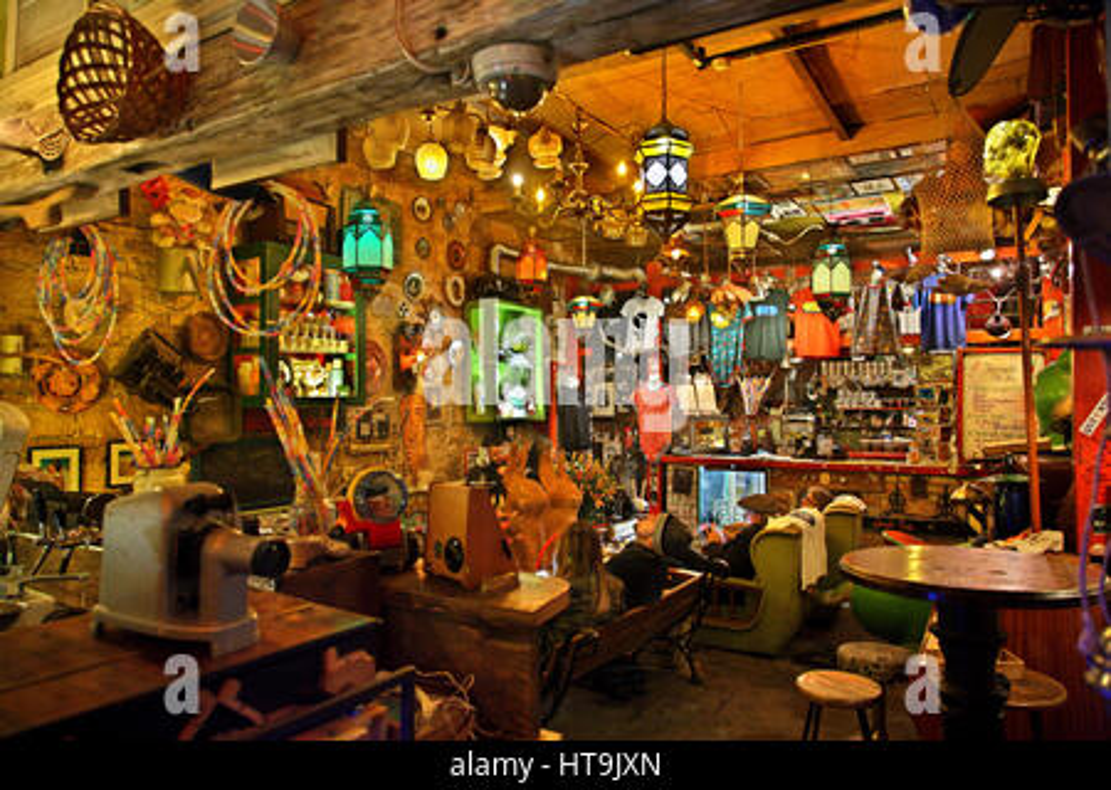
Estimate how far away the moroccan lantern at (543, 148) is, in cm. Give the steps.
Opposite edges: (544, 126), (544, 170)
Actual size ≈ 26.5 cm
Size in the image = 170 - 126 = 44 px
Focal length ≈ 720 px
Depth = focal length · actual size / size in the image = 720 · 26.5 / 44 = 433.6 cm
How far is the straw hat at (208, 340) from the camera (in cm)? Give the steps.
Opposite edges: (205, 311), (205, 363)
Actual size ≈ 34.4 cm
Size in the image = 363 - 311 = 52 px
Depth = focal length · actual size / size in the image = 720 · 34.4 / 52 = 476.3 cm
